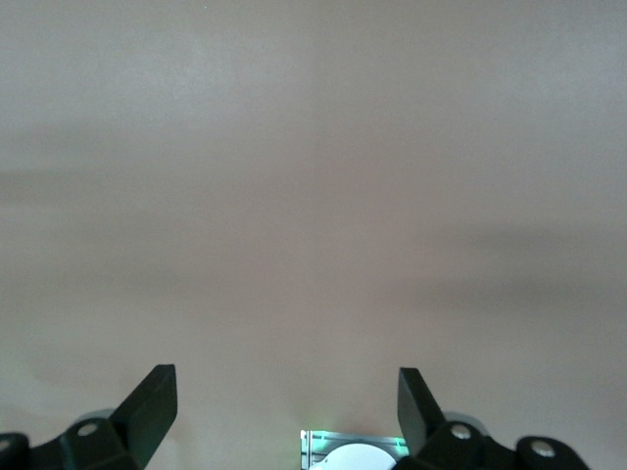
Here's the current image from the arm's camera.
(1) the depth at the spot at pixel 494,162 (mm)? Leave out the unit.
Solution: 524
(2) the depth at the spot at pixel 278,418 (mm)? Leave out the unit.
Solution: 678
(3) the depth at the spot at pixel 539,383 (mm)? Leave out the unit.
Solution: 609
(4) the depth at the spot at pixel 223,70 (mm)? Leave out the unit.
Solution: 525
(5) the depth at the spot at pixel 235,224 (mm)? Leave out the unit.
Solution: 586
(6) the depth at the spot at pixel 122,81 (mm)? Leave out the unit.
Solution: 542
